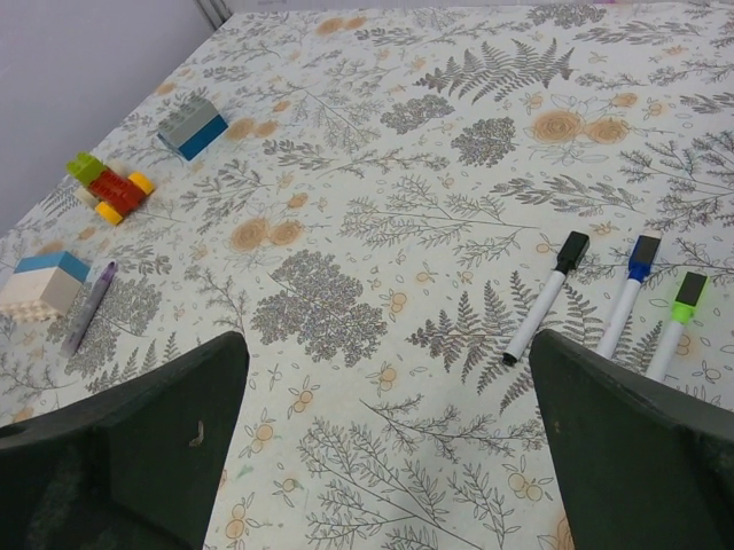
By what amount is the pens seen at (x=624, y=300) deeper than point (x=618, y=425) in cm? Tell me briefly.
About 20.7 centimetres.
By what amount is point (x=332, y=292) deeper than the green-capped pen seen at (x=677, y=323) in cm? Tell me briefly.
About 11.9 centimetres.
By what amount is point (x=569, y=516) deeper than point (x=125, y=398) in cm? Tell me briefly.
About 2.1 centimetres.
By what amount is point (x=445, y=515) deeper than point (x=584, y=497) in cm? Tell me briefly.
About 16.2 centimetres.
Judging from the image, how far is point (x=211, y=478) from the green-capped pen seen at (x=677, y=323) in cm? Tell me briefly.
About 26.2 centimetres.
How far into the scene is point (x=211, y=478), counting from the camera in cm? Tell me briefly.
I'd estimate 12.1 centimetres.
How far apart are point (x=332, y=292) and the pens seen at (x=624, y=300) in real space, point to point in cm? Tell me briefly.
Best guess: 20.8 centimetres.
